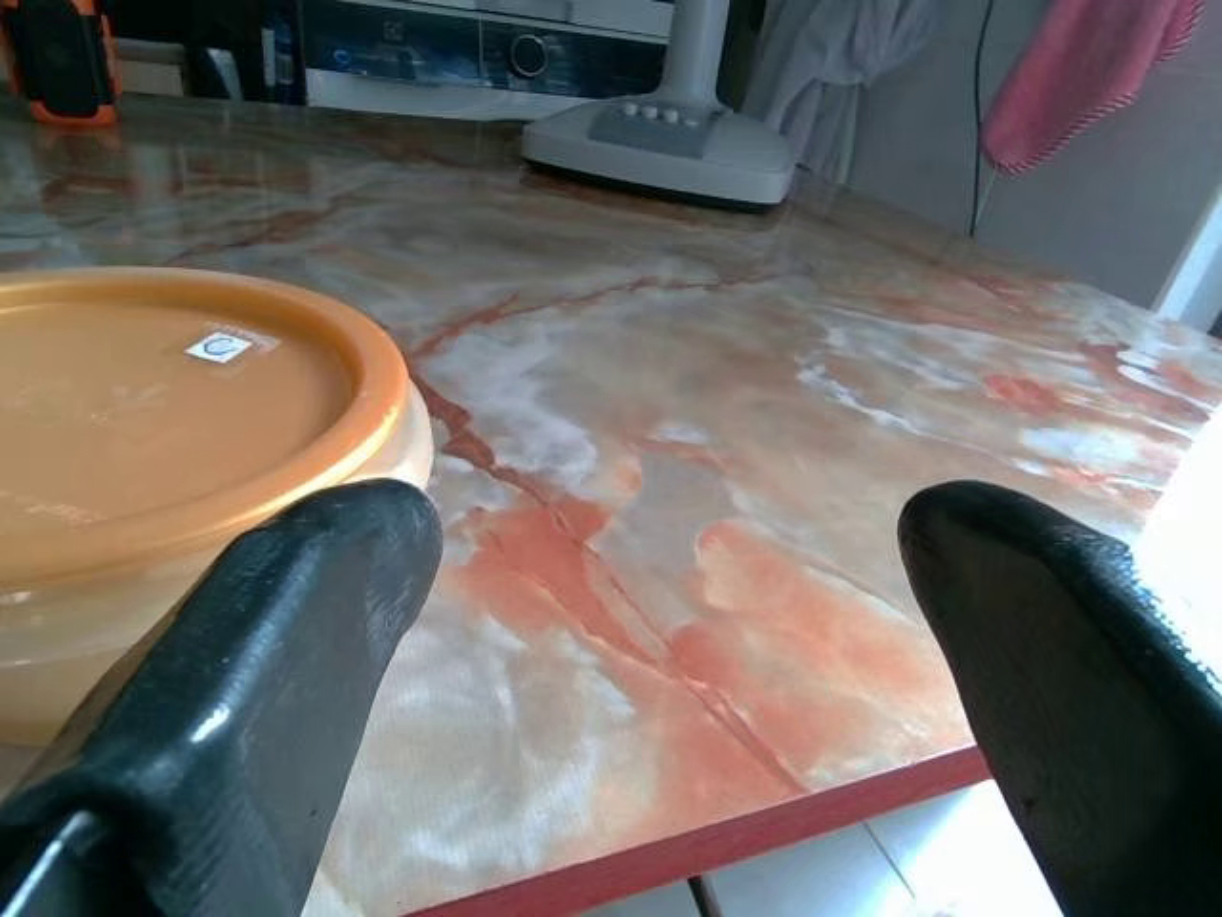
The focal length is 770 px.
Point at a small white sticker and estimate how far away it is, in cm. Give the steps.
Position in the image: (218, 348)
Edge pixels: (188, 347), (247, 347)
Apparent span = 247 - 188 = 59 px
Actual span ≈ 1.4 cm
Distance from the camera = focal length · actual span / apparent span = 770 · 1.4 / 59 = 18.3 cm
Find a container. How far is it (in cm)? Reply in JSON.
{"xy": [180, 402], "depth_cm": 17.1}
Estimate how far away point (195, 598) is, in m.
0.067
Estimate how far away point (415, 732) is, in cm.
16.6
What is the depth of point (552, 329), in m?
0.368
